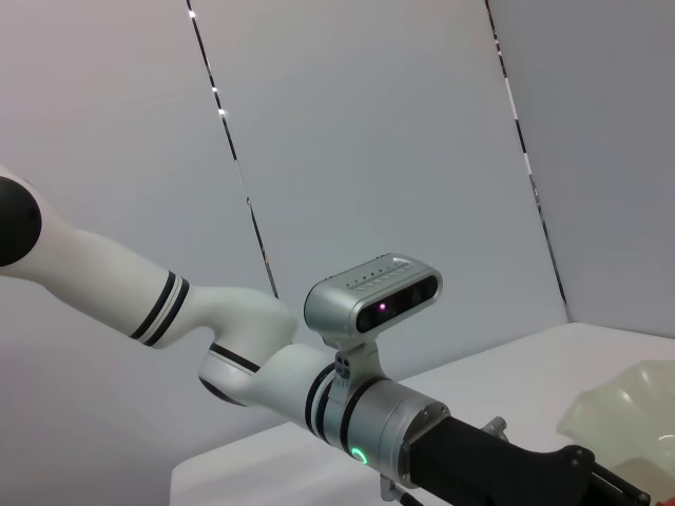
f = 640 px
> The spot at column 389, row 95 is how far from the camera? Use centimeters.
90.7 centimeters
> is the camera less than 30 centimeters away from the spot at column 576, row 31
no
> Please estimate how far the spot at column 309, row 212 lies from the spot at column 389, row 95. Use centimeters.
20.2 centimeters
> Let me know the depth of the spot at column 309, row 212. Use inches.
35.0 inches
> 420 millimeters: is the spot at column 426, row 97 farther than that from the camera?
yes
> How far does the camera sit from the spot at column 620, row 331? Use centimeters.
84.5 centimeters
